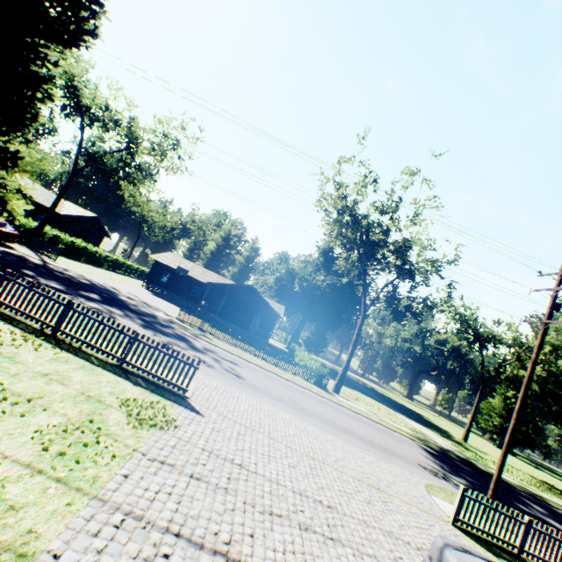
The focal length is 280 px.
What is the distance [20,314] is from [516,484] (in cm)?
3573

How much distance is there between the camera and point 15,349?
24.6 feet

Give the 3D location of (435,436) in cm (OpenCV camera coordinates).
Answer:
(1632, 1651, 2977)

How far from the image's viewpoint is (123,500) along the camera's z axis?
454cm

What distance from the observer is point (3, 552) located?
315 centimetres

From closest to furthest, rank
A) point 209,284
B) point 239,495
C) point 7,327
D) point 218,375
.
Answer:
point 239,495 → point 7,327 → point 218,375 → point 209,284

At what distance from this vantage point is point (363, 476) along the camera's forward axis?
10070 mm

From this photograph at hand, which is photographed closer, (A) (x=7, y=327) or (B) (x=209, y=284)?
(A) (x=7, y=327)

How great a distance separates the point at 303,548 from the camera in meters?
5.33

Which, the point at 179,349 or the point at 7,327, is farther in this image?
the point at 179,349

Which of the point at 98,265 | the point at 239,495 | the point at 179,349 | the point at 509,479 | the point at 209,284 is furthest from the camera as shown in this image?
the point at 98,265

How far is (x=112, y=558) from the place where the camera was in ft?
11.8

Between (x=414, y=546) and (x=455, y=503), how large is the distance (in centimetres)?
379

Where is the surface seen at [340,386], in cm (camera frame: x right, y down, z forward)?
(573, 1024, 2719)

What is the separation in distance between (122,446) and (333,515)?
5.21 meters

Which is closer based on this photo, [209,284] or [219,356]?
[219,356]

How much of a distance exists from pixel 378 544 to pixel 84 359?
953cm

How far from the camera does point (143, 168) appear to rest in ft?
97.9

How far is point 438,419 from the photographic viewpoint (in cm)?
6044

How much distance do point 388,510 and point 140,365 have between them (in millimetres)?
9080

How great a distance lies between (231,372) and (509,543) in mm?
12939

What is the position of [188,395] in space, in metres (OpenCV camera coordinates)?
(-3.20, 3.95, 9.70)

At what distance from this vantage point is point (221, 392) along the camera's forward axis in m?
11.7
